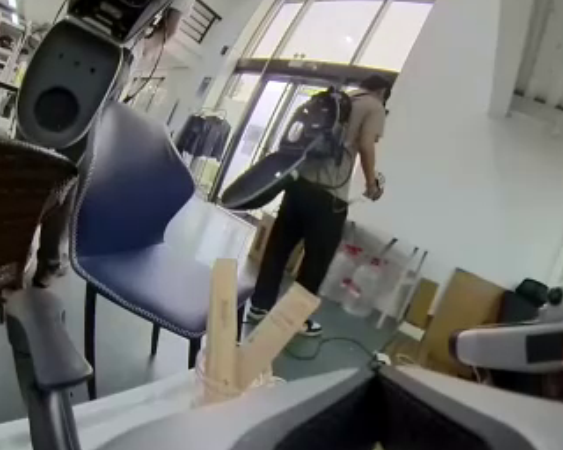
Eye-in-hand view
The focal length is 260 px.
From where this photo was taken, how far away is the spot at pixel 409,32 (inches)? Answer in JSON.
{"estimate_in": 115.7}
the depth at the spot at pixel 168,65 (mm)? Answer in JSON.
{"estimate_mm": 5334}
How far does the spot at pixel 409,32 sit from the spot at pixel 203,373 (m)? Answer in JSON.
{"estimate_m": 4.245}
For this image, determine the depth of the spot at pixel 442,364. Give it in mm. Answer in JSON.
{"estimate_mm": 1833}
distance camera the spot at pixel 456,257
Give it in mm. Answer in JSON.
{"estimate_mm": 2173}
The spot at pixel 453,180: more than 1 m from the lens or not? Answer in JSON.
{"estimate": true}
